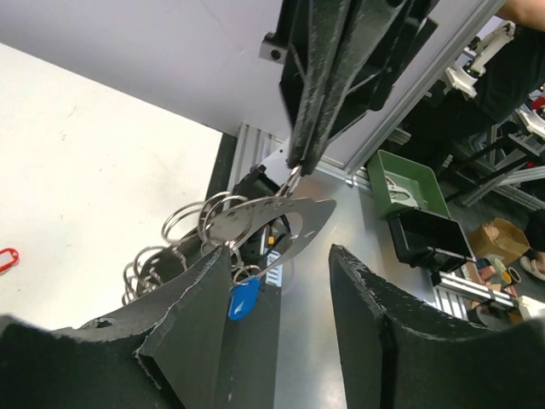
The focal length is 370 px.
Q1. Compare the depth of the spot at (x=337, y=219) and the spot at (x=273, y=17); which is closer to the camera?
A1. the spot at (x=273, y=17)

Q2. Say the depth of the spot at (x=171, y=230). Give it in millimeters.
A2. 616mm

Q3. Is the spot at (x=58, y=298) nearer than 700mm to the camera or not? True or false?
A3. true

